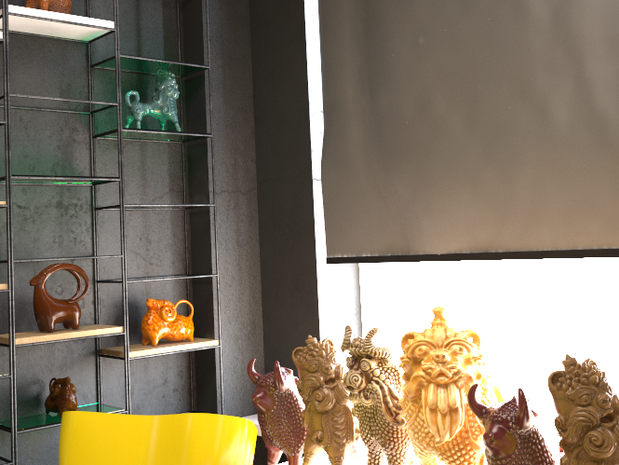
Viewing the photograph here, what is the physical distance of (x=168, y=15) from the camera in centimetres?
416

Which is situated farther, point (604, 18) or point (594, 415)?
point (604, 18)

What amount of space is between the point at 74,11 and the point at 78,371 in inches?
65.3

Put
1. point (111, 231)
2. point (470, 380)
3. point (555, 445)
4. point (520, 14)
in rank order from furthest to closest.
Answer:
point (111, 231), point (555, 445), point (520, 14), point (470, 380)

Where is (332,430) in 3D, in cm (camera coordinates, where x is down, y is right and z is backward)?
(70, 8, -295)

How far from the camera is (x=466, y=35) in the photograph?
126 inches

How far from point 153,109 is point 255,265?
3.09 ft

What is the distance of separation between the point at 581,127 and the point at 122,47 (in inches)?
88.4

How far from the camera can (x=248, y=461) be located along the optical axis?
2.69 m

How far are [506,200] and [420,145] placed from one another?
1.53 feet

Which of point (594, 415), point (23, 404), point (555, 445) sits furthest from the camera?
point (23, 404)

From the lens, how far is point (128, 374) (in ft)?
12.0

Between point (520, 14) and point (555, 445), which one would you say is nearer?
point (520, 14)

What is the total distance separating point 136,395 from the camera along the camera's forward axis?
156 inches

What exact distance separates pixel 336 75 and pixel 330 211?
0.63 m

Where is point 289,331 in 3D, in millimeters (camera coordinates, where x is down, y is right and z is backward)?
(483, -95, -4087)

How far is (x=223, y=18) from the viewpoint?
4.16 metres

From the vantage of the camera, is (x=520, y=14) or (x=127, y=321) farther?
(x=127, y=321)

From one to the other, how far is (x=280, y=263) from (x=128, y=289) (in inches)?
29.3

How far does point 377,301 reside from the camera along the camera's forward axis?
4.18 m

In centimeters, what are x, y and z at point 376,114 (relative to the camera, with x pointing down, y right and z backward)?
(-52, 30, -359)

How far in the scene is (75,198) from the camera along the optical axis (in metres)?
3.80

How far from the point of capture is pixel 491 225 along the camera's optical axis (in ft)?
10.4
